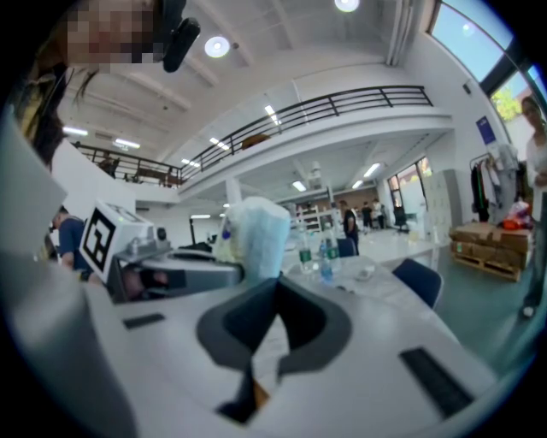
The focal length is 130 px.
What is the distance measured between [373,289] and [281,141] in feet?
8.454

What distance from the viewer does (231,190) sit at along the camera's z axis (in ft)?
9.392

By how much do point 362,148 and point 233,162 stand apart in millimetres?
3303

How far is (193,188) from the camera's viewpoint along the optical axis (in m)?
3.420

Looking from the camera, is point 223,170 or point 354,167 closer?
point 223,170

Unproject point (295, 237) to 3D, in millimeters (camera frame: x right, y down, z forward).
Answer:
(343, 420, 2422)

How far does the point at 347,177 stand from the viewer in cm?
529.9

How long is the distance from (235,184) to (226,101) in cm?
315.8

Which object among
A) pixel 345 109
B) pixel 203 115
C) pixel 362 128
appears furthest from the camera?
pixel 203 115

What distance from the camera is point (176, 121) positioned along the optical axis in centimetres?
417.1

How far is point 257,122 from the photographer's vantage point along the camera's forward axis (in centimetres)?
279.2

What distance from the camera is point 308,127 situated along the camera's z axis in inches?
83.08

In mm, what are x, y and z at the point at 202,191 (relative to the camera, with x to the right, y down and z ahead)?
(-2124, -684, 3302)

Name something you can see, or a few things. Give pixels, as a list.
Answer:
- tissue pack (257, 235)

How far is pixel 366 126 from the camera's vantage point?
1.792 metres

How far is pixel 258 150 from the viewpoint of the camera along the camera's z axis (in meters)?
2.478

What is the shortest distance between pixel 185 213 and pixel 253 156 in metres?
4.690

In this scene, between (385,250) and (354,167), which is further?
(354,167)
